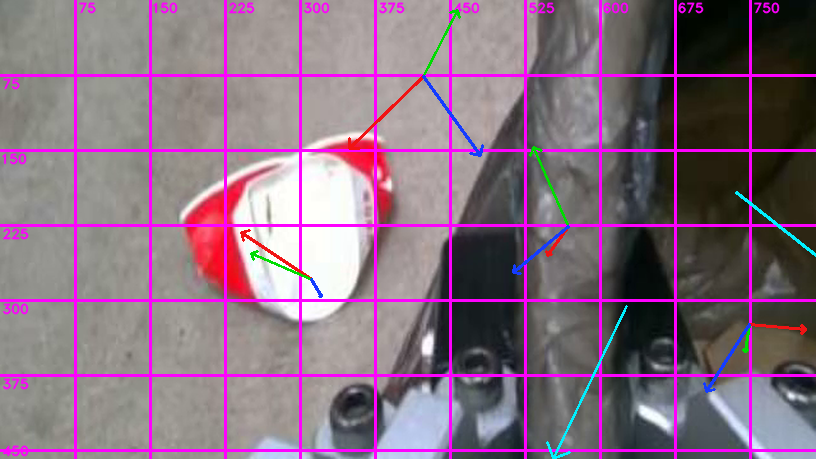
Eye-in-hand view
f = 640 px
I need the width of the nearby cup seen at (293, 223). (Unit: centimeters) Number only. 14.4
